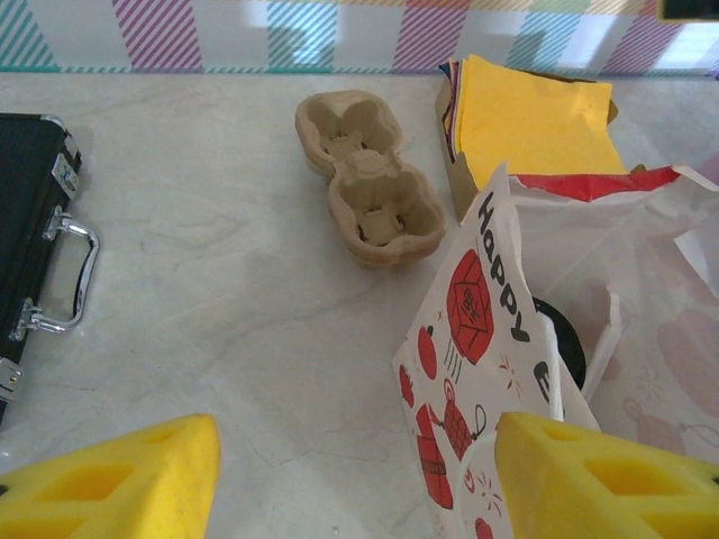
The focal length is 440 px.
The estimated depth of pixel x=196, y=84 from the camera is 0.553 m.
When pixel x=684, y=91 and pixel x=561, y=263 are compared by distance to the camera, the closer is pixel x=561, y=263.
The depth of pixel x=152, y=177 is 0.471 m.
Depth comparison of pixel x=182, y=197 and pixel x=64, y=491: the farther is pixel x=182, y=197.
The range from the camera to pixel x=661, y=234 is 0.241 m.
